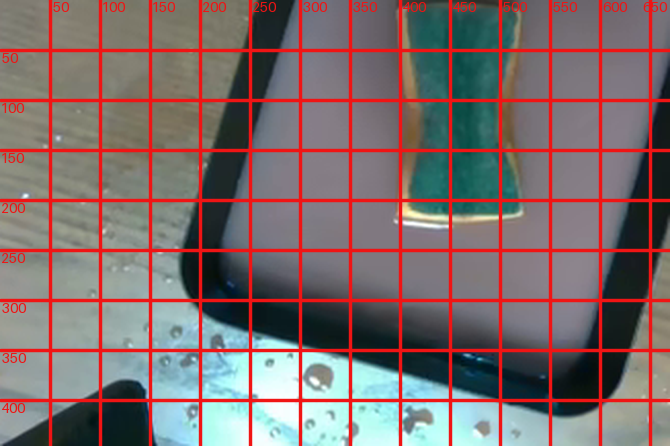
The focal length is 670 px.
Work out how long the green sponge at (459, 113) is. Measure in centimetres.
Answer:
9.4 cm.
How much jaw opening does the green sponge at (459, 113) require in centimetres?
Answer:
4.6 cm.
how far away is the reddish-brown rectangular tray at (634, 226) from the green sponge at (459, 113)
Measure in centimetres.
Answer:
10.1 cm.
